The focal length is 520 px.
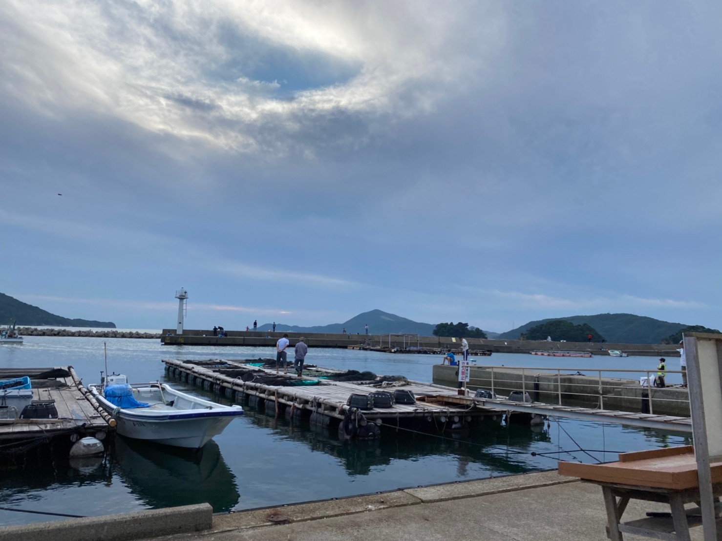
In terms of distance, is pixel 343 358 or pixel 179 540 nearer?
pixel 179 540

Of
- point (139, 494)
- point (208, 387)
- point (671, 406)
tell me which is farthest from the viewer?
point (208, 387)

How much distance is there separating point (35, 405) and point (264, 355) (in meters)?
56.1

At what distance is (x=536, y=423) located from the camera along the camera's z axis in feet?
62.5

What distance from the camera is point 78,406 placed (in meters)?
15.1

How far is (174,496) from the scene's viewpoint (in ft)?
35.9

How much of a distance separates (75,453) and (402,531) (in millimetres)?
9948

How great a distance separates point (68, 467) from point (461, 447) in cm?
1079

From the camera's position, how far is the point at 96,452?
12445 millimetres

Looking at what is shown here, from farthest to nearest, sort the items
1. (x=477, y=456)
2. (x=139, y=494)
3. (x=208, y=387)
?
(x=208, y=387) → (x=477, y=456) → (x=139, y=494)

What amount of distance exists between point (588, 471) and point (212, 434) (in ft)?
38.5

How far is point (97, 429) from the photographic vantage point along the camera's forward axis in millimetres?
12523

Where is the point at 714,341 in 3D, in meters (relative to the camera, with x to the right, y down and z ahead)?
(2.21, 0.44, 3.25)

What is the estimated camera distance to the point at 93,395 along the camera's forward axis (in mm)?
17875

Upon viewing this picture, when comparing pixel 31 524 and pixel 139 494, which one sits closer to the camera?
pixel 31 524

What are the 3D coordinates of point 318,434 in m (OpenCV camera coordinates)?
(-1.39, 5.40, 17.08)

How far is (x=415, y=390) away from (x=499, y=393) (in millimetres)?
12970

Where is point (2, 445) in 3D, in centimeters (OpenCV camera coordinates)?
(-781, 382, 1133)

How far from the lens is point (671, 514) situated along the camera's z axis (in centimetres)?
347

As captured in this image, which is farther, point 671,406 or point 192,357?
point 192,357

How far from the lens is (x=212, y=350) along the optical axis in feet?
255

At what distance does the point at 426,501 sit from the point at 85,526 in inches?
154

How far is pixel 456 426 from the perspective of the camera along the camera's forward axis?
17391 mm
